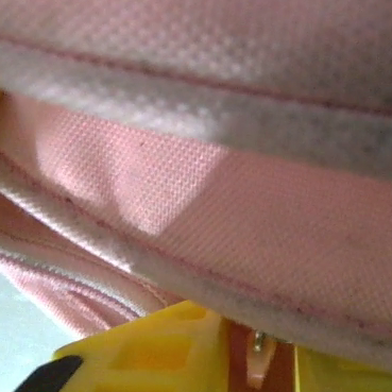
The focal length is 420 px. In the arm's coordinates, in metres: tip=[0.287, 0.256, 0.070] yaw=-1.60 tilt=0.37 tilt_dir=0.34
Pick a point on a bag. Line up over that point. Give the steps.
Bag: pixel (342, 227)
Going straight down, the gripper lands at: (261, 313)
Offset right in the picture ≈ 0.015 m
Offset up in the picture ≈ 0.029 m
Picture right, in the arm's axes = (cos(yaw), sin(yaw)) = (cos(-1.60), sin(-1.60)) = (-0.029, -1.000)
Picture up, in the arm's axes = (-sin(yaw), cos(yaw)) = (1.000, -0.029)
Move = offset right × picture right + offset up × picture up = 0.015 × (-0.029, -1.000) + 0.029 × (1.000, -0.029) = (0.029, -0.016) m
Goal = tip + move = (0.287, 0.256) + (0.029, -0.016) = (0.316, 0.240) m
Length of the move = √(0.029² + (-0.016)²) = 0.033 m
Lined up before moving (within 0.02 m)? 0.033 ≥ 0.02, so no
